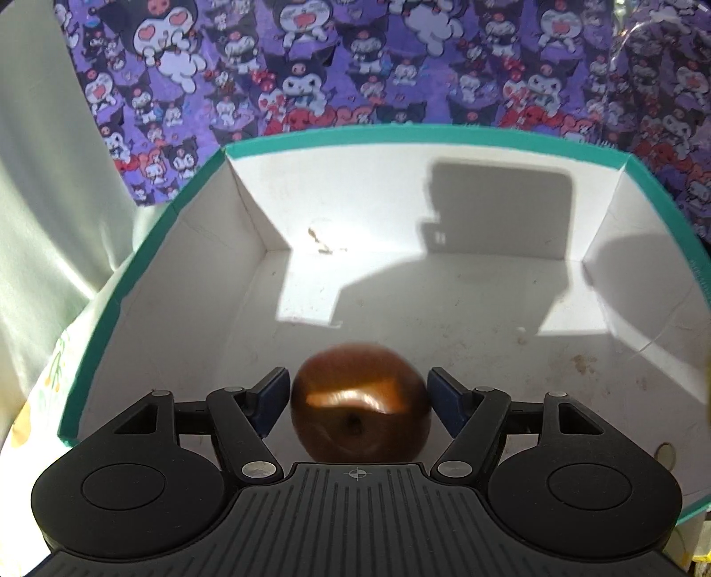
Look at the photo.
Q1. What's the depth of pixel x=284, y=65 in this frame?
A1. 8.5 in

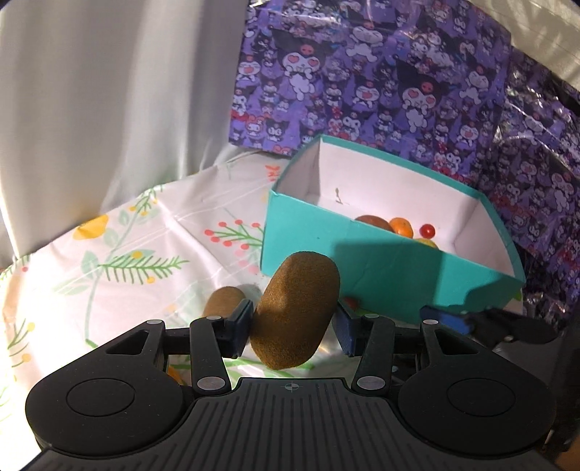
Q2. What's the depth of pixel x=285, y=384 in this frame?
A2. 2.4 in

